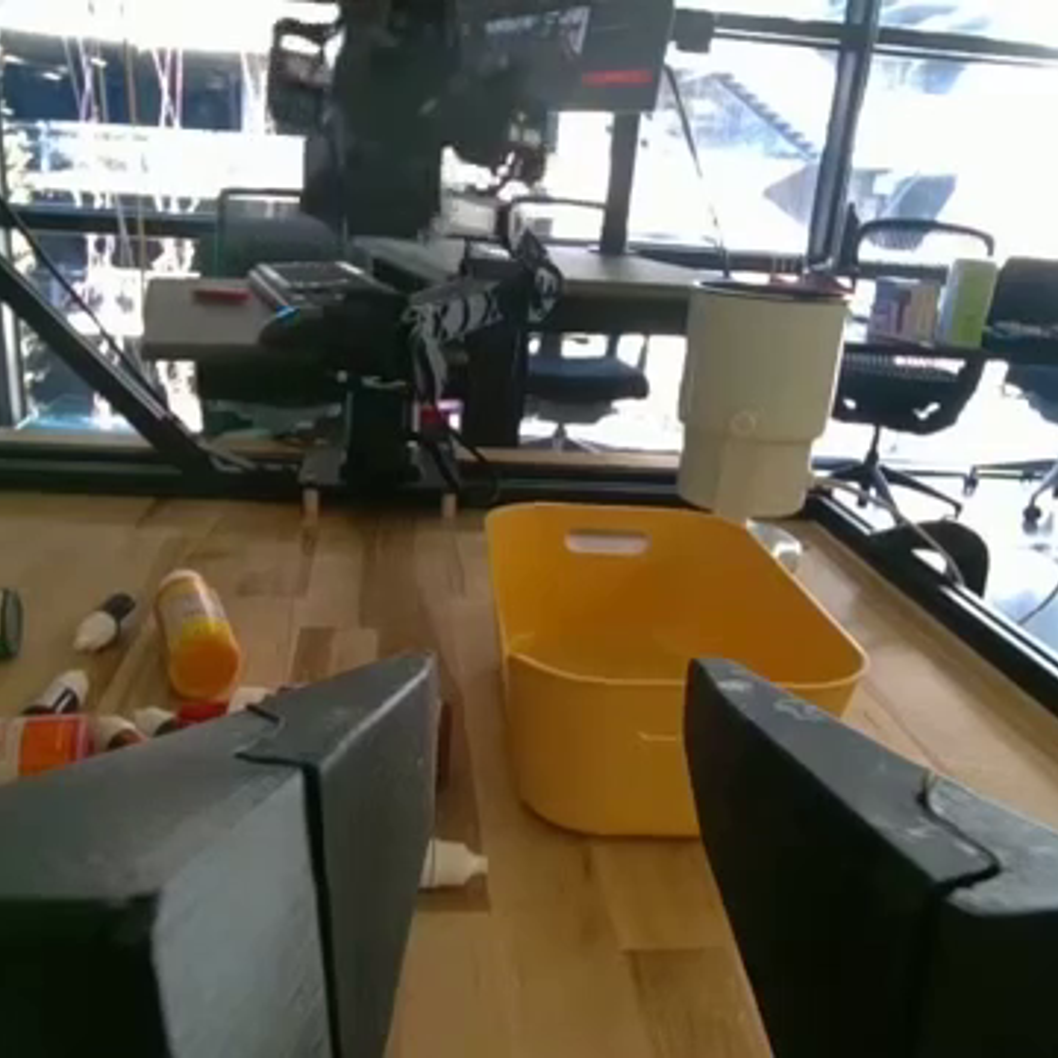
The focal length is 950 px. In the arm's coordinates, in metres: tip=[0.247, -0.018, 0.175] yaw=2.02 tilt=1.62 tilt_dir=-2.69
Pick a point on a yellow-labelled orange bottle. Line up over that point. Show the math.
Yellow-labelled orange bottle: pixel (201, 636)
Going straight down, the gripper lands: below the picture
Offset right in the picture ≈ -0.138 m
Offset up in the picture ≈ 0.320 m
Picture right, in the arm's axes = (cos(yaw), sin(yaw)) = (cos(2.02), sin(2.02)) = (-0.434, 0.901)
Picture up, in the arm's axes = (-sin(yaw), cos(yaw)) = (-0.901, -0.434)
Move = offset right × picture right + offset up × picture up = -0.138 × (-0.434, 0.901) + 0.320 × (-0.901, -0.434) = (-0.228, -0.263) m
New position = tip + move = (0.247, -0.018) + (-0.228, -0.263) = (0.019, -0.281) m
Length of the move = √((-0.228)² + (-0.263)²) = 0.348 m
Lined up already (within 0.02 m)? 0.348 ≥ 0.02, so no
